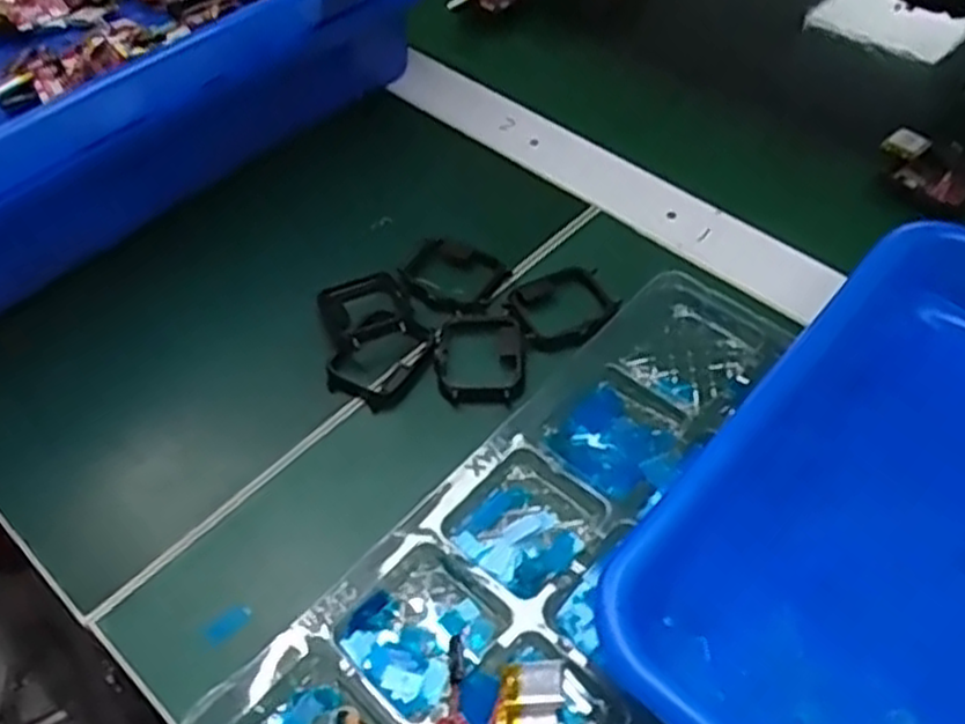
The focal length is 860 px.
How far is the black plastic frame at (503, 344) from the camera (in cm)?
37.1
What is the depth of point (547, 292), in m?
0.383
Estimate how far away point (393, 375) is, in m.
0.362
